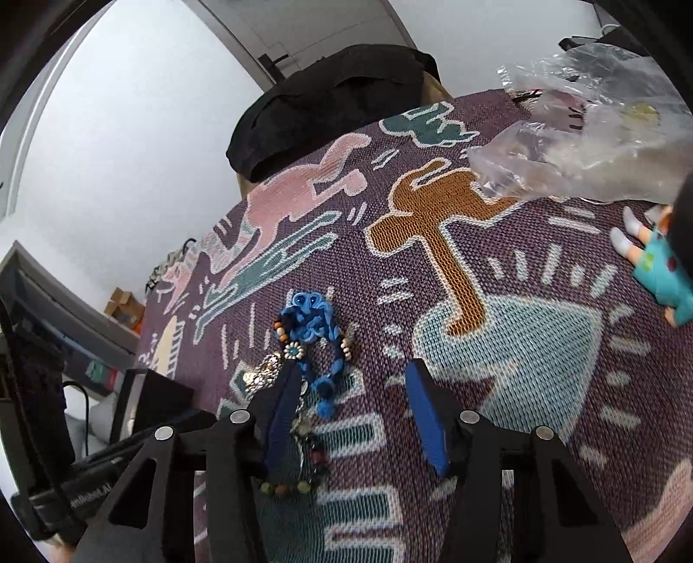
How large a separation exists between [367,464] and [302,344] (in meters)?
0.09

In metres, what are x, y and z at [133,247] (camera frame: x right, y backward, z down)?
(-1.700, -1.547, -0.400)

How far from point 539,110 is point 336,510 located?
0.44 meters

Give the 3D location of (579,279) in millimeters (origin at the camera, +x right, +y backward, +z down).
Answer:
(135, -114, -11)

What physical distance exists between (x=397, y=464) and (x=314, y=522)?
0.211 ft

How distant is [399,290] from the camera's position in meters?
0.18

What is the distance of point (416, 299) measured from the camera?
16.9 centimetres

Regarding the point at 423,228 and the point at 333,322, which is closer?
the point at 333,322

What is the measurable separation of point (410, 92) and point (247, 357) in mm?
491

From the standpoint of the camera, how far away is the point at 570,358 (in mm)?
99

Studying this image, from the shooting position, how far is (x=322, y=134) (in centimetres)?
47.3

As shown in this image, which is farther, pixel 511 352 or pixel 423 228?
pixel 423 228

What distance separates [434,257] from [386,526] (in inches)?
6.71

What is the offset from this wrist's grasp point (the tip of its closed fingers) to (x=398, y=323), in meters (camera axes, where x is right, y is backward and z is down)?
(0.029, -0.037, -0.020)

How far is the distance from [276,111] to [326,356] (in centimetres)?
52.4

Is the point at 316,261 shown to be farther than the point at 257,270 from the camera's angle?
No

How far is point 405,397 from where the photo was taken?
13.8 cm

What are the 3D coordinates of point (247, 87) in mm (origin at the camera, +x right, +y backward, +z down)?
(-564, -1040, -1152)

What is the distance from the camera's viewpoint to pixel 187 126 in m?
1.10

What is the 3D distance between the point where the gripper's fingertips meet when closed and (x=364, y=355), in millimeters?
37

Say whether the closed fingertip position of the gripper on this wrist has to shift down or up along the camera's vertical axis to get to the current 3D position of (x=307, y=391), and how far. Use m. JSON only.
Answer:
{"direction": "down", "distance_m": 0.027}

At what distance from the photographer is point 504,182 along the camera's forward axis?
151 millimetres

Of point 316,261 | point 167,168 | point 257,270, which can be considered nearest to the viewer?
point 316,261

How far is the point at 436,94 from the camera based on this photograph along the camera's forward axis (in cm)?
37.7

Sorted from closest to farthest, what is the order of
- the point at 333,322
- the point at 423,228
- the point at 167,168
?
the point at 333,322, the point at 423,228, the point at 167,168

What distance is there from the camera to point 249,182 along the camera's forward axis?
1.710 ft

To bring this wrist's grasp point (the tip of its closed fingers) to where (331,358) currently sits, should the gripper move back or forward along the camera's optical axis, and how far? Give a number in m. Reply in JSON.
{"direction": "forward", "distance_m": 0.048}
